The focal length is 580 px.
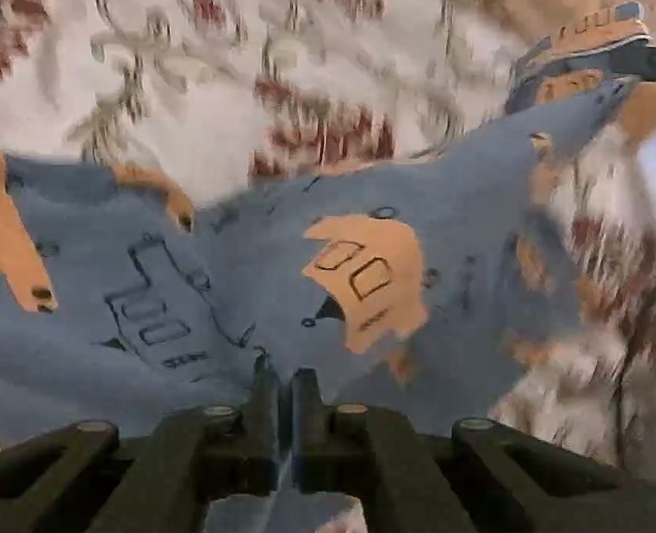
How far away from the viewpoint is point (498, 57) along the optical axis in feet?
1.68

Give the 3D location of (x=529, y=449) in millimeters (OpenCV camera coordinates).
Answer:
(32, 29, 85)

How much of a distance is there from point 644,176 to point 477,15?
231 mm

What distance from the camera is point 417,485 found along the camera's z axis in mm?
74

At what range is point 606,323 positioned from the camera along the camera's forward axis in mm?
435

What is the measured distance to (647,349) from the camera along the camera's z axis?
42.0cm

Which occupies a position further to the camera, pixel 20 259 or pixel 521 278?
pixel 521 278

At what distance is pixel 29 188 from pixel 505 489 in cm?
23.0

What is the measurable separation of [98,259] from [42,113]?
0.365 feet

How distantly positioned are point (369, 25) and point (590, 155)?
0.24m

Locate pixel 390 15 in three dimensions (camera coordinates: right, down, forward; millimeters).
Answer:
(64, -242, 521)

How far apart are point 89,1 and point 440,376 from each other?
0.34m

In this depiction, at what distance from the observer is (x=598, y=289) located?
1.483 feet

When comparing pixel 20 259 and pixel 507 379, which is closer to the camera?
pixel 20 259

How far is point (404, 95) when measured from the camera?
0.49 m

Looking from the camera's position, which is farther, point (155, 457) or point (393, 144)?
point (393, 144)

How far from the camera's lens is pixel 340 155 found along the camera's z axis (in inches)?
15.38

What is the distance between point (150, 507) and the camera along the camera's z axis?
0.215 feet

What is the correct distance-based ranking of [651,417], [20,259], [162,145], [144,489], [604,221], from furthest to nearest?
[604,221] → [651,417] → [162,145] → [20,259] → [144,489]

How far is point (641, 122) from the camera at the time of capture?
58.8 cm

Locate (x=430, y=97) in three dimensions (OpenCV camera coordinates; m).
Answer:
(0.096, -0.155, 0.512)

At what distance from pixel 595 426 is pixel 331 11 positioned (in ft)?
1.39

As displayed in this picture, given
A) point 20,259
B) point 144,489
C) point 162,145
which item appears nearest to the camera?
point 144,489
